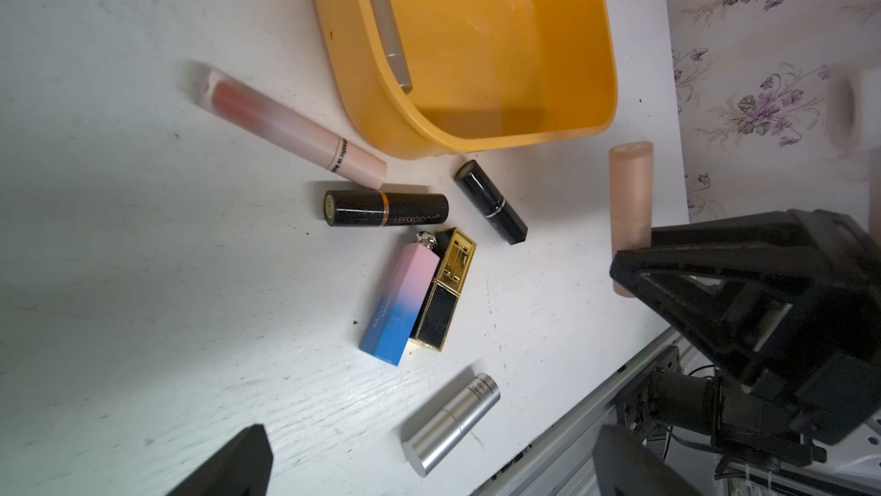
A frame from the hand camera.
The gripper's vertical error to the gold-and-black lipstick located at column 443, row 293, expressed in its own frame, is 2.7 cm down.
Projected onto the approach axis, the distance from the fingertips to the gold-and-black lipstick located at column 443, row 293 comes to 11.6 cm.
